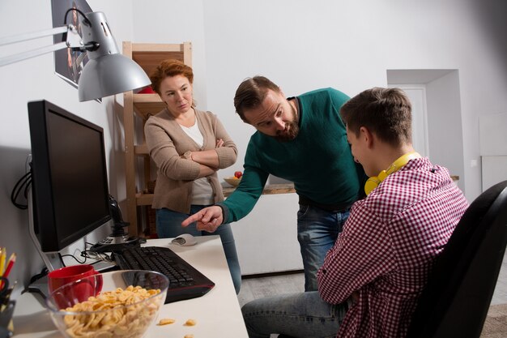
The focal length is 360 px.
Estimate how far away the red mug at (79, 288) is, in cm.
66.2
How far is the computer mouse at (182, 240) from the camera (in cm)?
128.9
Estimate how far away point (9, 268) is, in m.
0.552
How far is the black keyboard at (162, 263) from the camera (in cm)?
95.1
